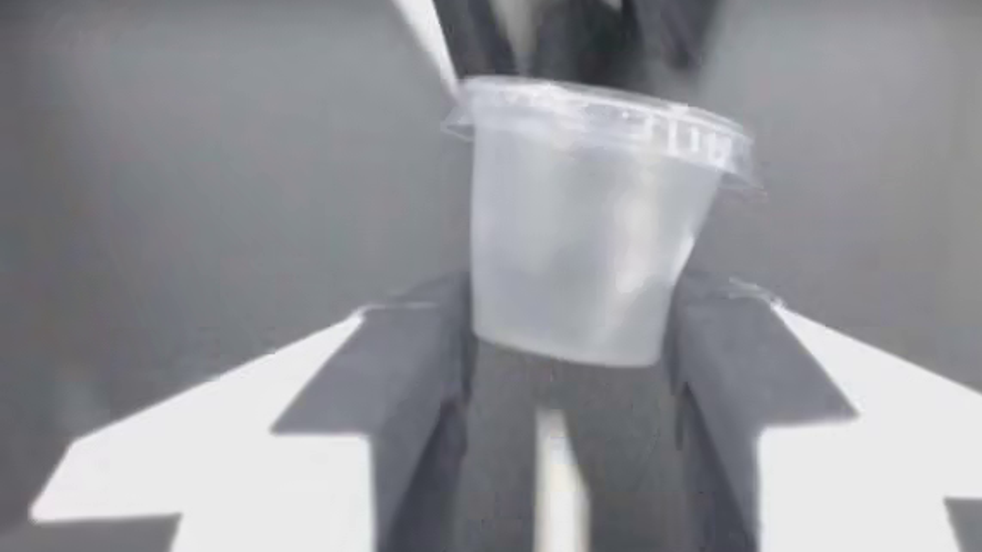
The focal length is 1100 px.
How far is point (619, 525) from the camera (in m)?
0.316
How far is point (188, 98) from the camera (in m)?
0.475
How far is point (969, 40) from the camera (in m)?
0.481
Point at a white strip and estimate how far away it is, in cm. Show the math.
Pixel: (559, 484)
Edge pixels: (535, 520), (589, 520)
Apparent size = 589 - 535 = 54 px
Actual size ≈ 1.5 cm
Distance from the camera = focal length · actual size / apparent size = 1100 · 1.5 / 54 = 30.6 cm
